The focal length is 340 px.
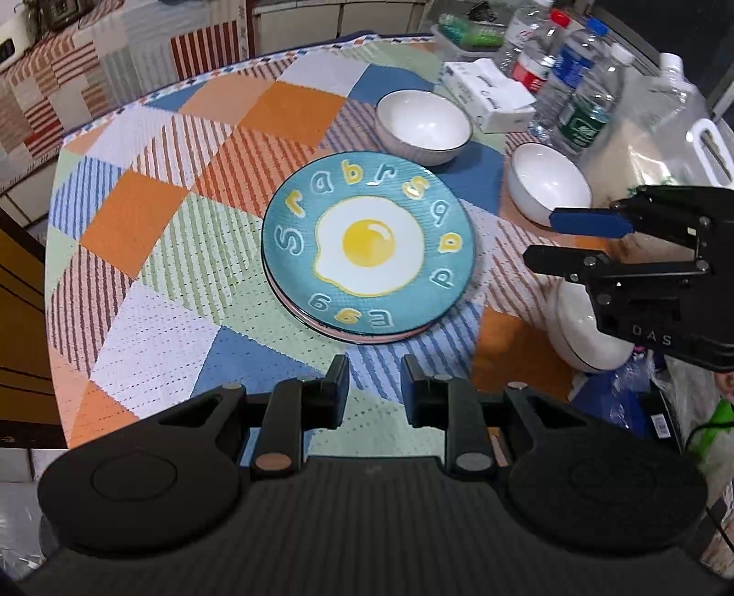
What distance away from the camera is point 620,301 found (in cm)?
12.3

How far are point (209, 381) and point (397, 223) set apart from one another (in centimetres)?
23.5

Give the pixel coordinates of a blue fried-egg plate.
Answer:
(368, 248)

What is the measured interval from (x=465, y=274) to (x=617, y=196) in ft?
0.81

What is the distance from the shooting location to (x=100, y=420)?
24.0cm

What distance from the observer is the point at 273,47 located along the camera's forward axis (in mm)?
1051

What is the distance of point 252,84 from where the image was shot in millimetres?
449

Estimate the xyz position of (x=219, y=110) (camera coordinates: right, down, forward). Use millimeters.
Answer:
(-217, -252, 418)

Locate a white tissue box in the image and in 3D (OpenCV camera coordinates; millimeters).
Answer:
[491,98], at (175, -266, 419)

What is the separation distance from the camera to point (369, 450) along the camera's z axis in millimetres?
272

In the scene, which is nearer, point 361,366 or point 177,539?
point 177,539

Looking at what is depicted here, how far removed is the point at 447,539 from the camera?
0.04 metres

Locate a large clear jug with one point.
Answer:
(660,137)

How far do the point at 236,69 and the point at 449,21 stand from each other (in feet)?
1.25

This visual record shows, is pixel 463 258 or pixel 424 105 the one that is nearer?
pixel 463 258

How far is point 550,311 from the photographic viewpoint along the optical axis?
306mm

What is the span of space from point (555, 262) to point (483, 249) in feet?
0.67

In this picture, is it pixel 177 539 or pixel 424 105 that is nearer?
pixel 177 539

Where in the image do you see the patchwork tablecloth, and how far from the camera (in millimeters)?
[160,239], 327 millimeters

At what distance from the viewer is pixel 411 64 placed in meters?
0.51

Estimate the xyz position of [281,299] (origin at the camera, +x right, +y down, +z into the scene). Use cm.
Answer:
(-7.2, 1.2, 27.8)
